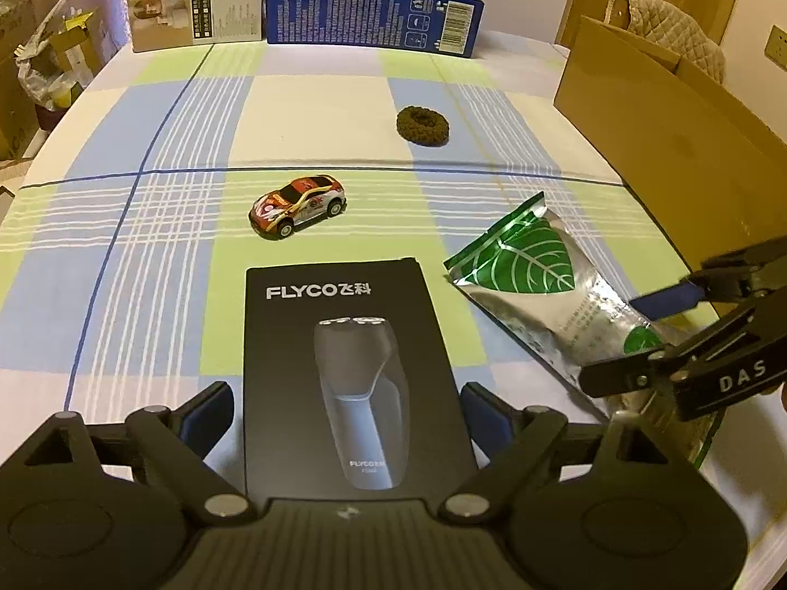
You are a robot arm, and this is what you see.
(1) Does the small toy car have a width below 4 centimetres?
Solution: Yes.
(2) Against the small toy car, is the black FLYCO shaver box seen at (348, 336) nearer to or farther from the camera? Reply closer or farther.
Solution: Closer.
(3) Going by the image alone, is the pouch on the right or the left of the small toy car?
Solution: Right.
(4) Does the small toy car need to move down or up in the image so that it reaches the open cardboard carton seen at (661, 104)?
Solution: Up.
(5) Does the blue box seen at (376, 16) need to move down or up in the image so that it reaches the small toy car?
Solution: Down.
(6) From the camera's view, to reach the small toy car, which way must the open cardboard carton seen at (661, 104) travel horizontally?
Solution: Left.
